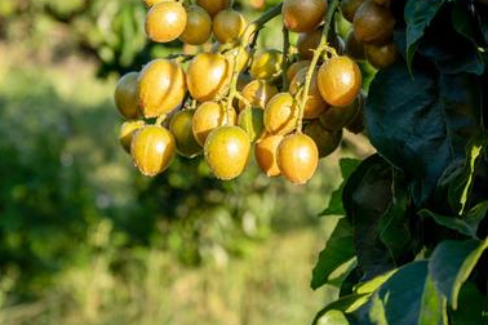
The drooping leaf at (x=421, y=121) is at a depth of 54.0 centimeters.
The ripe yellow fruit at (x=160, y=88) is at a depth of 56.1 centimeters.
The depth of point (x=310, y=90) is 55.1 centimeters.
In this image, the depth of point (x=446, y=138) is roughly 53.7 centimeters.
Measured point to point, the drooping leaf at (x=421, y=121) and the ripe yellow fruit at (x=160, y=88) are 11.8 centimeters apart.
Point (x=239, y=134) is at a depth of 54.9 centimeters.
